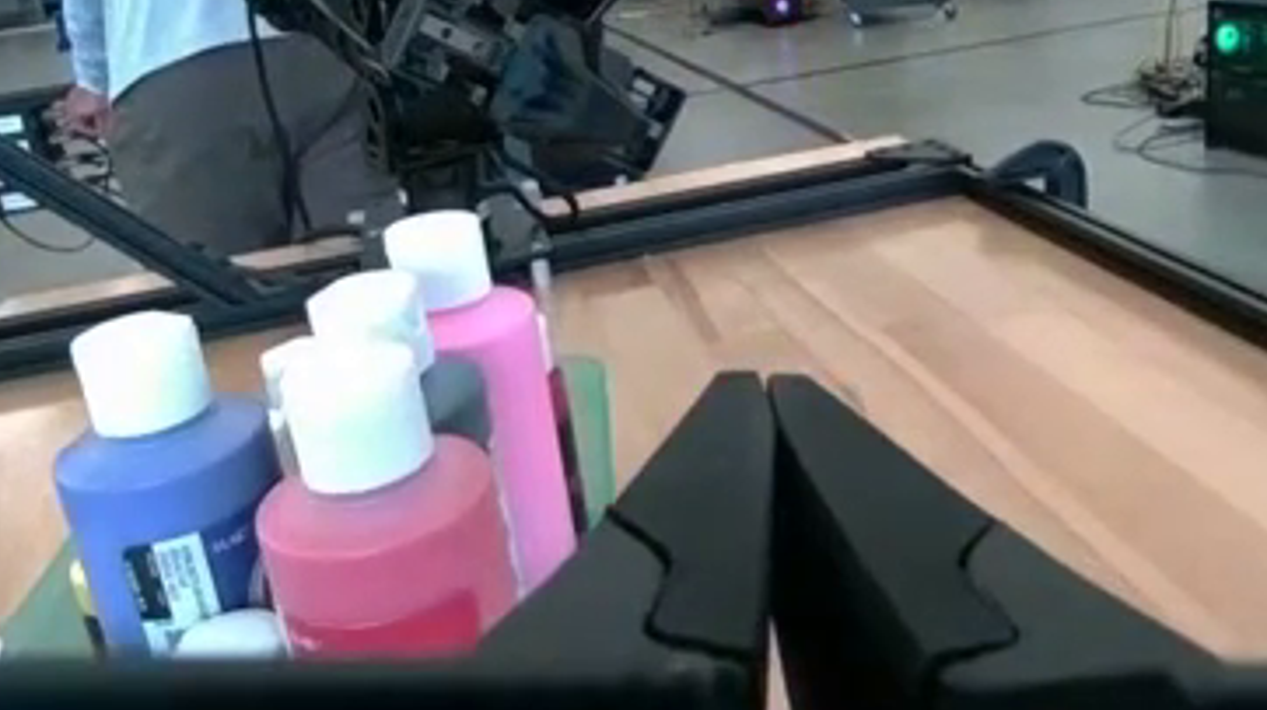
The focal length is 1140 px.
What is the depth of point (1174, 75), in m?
4.173
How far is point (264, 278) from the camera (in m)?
0.752
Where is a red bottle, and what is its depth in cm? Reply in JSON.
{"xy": [379, 529], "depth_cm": 22.1}
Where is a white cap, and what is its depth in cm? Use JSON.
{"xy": [138, 358], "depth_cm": 26.3}
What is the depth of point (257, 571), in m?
0.270
